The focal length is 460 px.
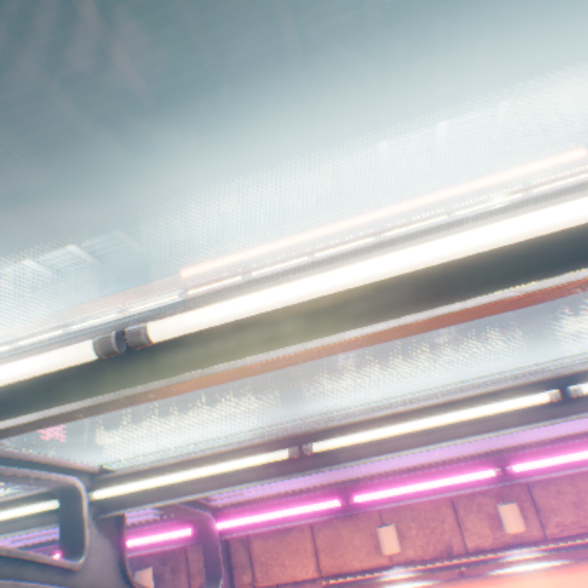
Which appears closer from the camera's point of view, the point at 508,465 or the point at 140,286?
the point at 508,465

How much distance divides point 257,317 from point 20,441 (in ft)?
129

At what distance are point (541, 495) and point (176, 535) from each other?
5916mm

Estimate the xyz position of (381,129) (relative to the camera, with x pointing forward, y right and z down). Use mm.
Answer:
(11366, 2103, -3948)

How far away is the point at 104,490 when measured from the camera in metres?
4.46

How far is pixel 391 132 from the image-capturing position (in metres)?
11.5

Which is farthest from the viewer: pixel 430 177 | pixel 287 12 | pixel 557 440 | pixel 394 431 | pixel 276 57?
pixel 430 177

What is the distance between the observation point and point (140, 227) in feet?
50.7

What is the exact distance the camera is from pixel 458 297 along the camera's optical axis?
5.76 feet

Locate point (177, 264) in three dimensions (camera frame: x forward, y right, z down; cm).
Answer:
(1596, -409, -98)

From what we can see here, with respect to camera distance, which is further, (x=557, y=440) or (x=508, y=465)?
(x=557, y=440)

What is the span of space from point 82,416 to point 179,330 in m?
0.74

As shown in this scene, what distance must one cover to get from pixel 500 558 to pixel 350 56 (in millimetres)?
10019

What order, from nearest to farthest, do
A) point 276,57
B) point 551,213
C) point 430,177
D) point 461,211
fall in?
point 551,213, point 276,57, point 430,177, point 461,211

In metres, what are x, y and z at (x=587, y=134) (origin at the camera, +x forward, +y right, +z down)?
(14.20, 8.73, -4.70)

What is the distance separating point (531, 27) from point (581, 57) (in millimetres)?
1919

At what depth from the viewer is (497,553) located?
700cm

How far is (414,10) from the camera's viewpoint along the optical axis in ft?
33.7

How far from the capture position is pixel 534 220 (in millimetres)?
1501

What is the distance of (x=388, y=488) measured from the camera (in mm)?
6866

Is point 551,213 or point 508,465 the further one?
point 508,465

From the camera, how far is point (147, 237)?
636 inches

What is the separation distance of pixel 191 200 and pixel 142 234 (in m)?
4.38
